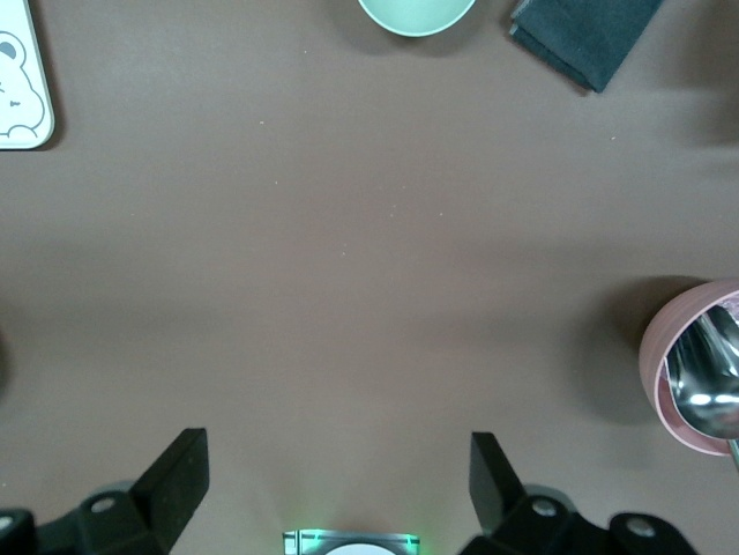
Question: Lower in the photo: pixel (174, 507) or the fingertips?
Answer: In the photo, pixel (174, 507) appears lower than the fingertips.

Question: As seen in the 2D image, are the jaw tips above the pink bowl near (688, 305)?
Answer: No.

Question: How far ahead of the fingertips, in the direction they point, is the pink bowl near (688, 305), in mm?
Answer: 282 mm along the approach axis.

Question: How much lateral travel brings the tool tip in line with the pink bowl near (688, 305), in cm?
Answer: Roughly 33.3 cm to the right.

